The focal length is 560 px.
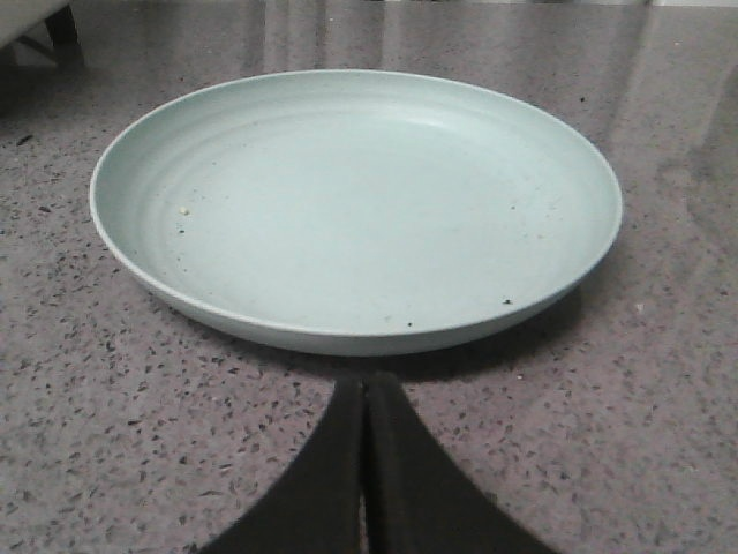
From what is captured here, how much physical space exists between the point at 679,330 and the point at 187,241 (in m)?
0.186

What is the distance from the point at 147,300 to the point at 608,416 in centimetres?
15.8

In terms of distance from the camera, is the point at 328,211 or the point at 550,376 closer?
the point at 550,376

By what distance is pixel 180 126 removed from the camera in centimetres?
26.8

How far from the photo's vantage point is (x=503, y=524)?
0.216 ft

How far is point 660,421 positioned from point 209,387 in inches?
5.37

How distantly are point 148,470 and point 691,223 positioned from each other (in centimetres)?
23.6

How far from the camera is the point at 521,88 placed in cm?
37.5

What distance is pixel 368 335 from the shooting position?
0.516 feet

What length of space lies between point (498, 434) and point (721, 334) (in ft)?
0.311

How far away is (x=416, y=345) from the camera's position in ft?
0.550

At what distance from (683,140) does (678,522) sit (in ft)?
0.781

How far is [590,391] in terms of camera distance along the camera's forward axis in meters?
0.178

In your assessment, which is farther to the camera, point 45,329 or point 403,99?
point 403,99

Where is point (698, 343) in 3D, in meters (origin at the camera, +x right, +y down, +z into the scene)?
(0.111, 0.027, 0.195)

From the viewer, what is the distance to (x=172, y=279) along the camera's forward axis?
0.665 ft

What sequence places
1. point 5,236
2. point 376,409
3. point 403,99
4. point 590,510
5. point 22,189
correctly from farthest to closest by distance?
1. point 403,99
2. point 22,189
3. point 5,236
4. point 590,510
5. point 376,409

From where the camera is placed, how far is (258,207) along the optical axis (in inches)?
9.70

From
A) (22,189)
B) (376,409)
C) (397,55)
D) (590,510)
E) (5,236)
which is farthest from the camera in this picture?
(397,55)

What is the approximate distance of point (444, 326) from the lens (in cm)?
16.1

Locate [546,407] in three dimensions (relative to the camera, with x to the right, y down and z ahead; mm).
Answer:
(52, 43, 173)

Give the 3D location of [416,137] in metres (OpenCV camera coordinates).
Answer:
(0.023, -0.067, 0.297)

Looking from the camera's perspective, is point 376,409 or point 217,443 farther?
point 217,443
